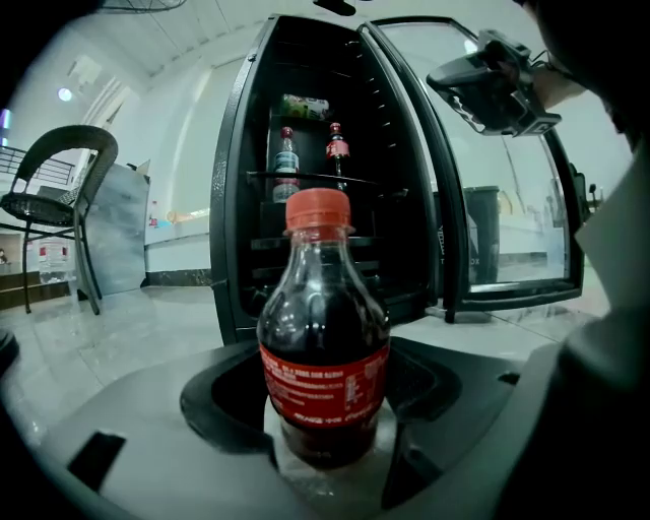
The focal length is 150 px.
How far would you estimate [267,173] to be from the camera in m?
0.211

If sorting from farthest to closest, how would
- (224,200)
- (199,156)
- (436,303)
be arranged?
(199,156) → (436,303) → (224,200)

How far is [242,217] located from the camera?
0.186 m

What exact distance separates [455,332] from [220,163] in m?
0.429

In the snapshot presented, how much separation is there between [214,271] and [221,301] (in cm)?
3.6

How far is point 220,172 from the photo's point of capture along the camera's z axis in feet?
0.508

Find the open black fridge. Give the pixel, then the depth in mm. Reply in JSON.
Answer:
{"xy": [232, 204], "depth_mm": 160}

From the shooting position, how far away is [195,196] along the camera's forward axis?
2.742 feet

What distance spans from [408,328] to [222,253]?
1.002ft

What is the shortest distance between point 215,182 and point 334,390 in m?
0.240

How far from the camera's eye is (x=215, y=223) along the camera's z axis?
156 mm

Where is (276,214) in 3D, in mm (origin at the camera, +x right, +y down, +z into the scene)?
(-112, -105, 335)

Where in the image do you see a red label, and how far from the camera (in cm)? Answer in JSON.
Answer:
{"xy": [325, 391], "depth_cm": 7.8}

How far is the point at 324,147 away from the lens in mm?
515

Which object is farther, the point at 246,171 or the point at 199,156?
the point at 199,156

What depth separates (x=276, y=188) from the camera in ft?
1.104

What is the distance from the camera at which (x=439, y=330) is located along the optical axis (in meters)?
0.213

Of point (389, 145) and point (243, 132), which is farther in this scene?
point (389, 145)

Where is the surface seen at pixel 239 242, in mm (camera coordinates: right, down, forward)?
(-106, -22, 173)
